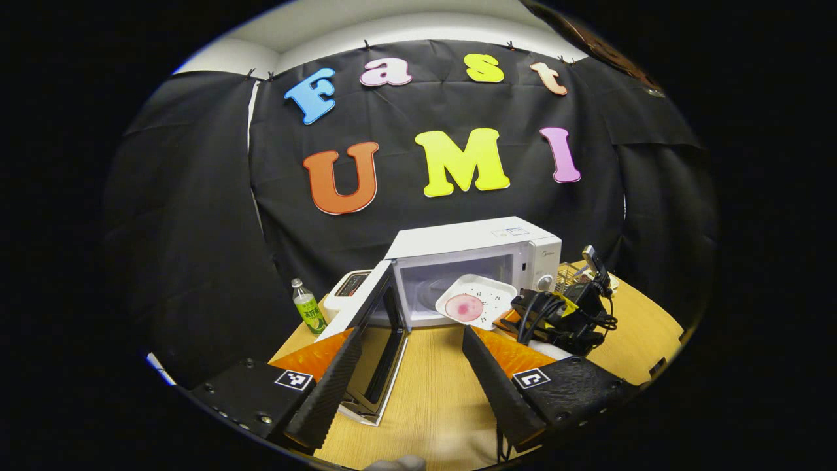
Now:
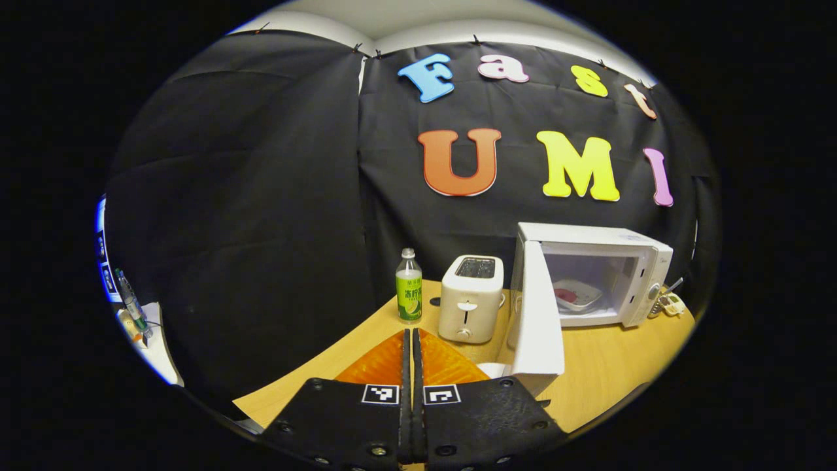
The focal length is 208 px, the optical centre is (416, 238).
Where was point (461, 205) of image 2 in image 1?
[351, 220]
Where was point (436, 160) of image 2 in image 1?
[321, 182]
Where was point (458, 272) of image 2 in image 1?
[340, 291]
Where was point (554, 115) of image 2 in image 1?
[435, 113]
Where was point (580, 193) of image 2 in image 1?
[465, 188]
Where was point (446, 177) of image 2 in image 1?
[332, 197]
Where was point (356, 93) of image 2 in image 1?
[246, 125]
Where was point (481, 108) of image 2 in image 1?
[360, 120]
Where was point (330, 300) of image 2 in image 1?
[265, 326]
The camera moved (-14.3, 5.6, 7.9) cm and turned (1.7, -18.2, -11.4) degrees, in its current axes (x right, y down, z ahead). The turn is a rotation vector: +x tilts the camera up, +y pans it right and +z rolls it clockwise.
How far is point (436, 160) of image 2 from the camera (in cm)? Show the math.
Match in image 1: (321, 182)
Lens distortion: too large to triangulate
Depth ≈ 68.8 cm
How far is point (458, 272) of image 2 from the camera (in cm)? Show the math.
Match in image 1: (340, 291)
Lens distortion: too large to triangulate
Depth ≈ 40.5 cm
